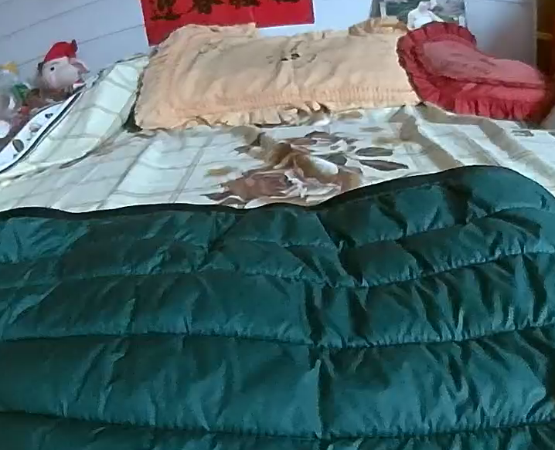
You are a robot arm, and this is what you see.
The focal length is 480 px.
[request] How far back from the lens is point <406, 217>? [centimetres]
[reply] The camera is 26.7 centimetres from point <406, 217>.
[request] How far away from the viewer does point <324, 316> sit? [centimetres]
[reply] Its depth is about 19.9 centimetres.
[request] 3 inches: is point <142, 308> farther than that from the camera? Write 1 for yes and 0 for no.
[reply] 1
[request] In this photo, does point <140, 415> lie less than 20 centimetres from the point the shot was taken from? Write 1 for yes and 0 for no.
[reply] 1
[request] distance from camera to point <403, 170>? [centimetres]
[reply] Depth: 57.6 centimetres.
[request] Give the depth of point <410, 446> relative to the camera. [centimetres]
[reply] About 14.5 centimetres from the camera.
